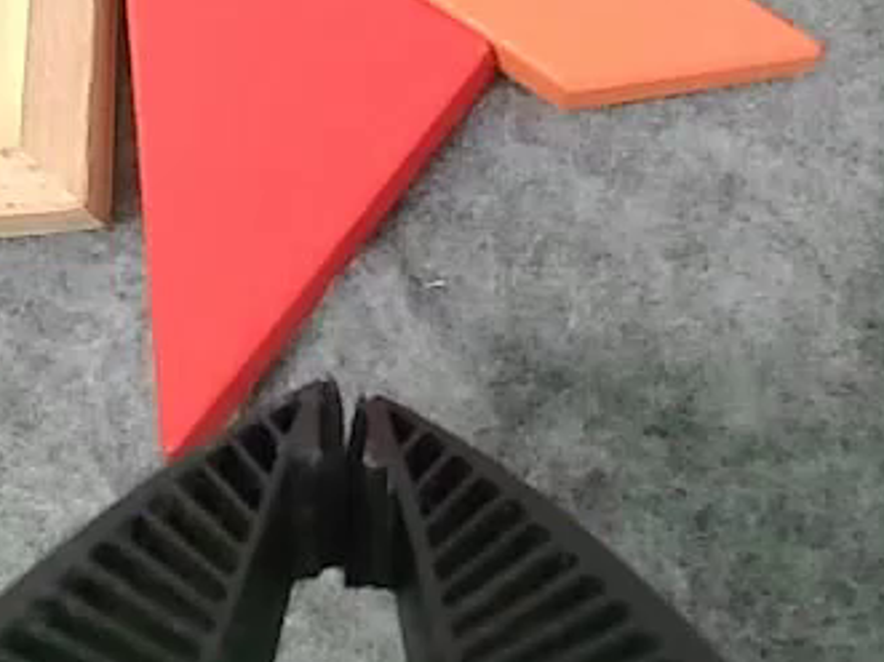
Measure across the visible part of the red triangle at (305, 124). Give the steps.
True size ≈ 4.4 cm
Edge pixels: (136, 138), (464, 111)
Size in pixels = √((464 - 136)² + (138 - 111)²) = 329 px
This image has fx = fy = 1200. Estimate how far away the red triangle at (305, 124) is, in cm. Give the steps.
Depth = focal length · true size / size in pixels = 1200 · 4.4 / 329 = 16.0 cm
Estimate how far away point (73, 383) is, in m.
0.163
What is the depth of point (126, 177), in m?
0.170
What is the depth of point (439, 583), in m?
0.100
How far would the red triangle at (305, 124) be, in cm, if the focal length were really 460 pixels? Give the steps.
Depth = focal length · true size / size in pixels = 460 · 4.4 / 329 = 6.2 cm
